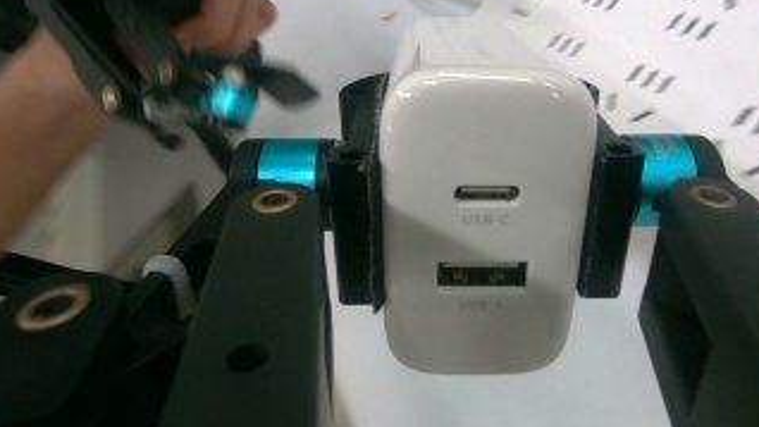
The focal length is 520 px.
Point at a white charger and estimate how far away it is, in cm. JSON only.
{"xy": [488, 115], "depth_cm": 8.1}
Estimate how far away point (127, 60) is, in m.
0.18
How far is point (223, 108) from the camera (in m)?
0.17
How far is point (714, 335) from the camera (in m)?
0.06
